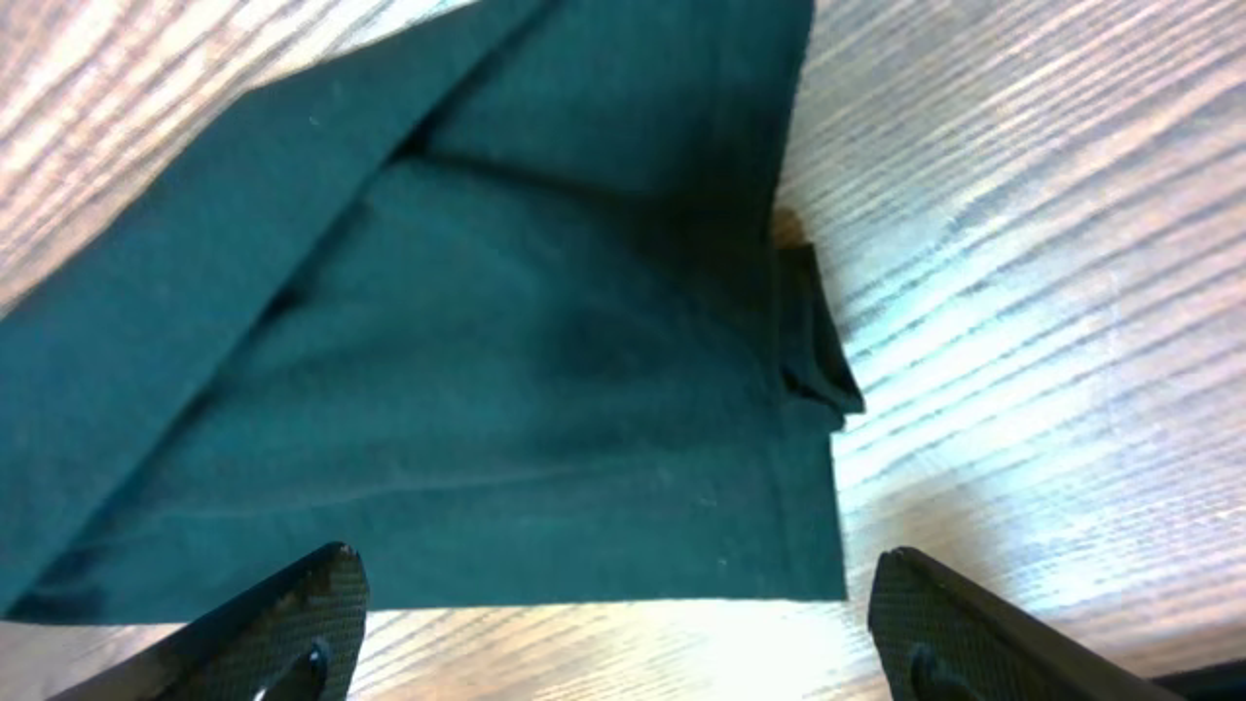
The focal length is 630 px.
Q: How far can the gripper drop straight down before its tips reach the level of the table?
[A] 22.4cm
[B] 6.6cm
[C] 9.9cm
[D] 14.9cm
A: C
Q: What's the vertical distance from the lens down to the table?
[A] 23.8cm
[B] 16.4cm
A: B
